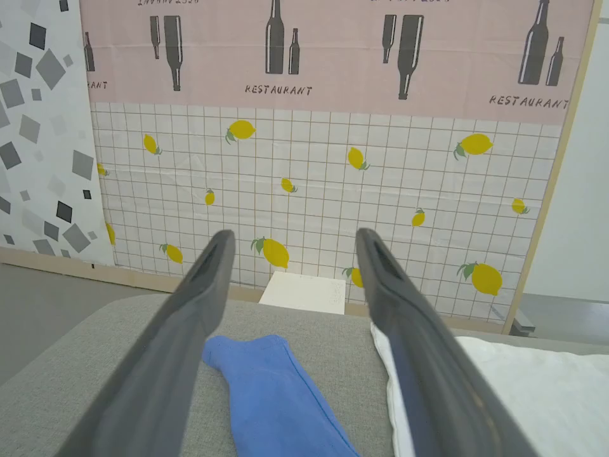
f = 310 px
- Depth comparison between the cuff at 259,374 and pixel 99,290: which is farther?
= pixel 99,290
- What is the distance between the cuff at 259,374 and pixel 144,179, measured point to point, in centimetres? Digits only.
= 83.9
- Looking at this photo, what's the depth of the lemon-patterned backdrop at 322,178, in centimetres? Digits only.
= 87.1
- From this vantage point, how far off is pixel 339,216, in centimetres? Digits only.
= 90.4
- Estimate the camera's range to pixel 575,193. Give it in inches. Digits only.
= 38.0
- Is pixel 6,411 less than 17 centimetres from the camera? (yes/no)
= no
